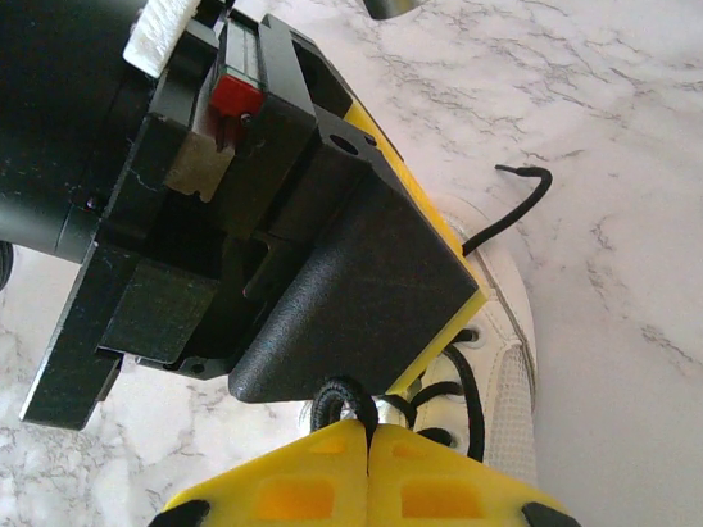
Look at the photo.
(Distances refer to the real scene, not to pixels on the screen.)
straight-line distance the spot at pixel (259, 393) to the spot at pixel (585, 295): 16 cm
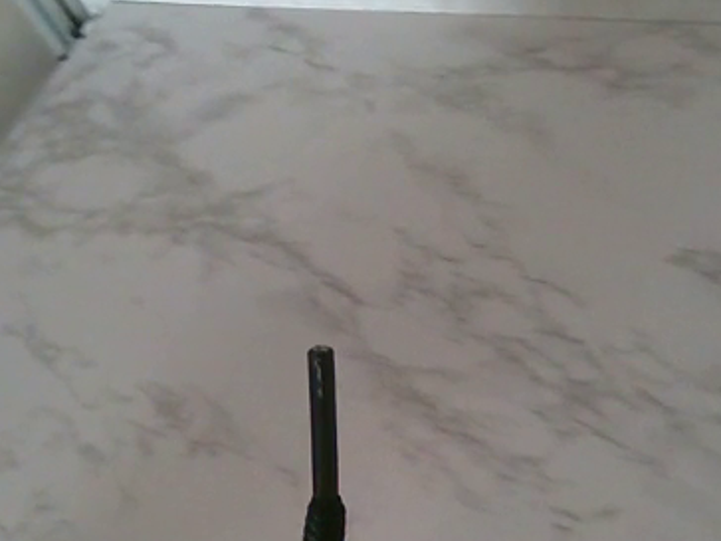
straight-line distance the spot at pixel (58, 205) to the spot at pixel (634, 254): 42 cm
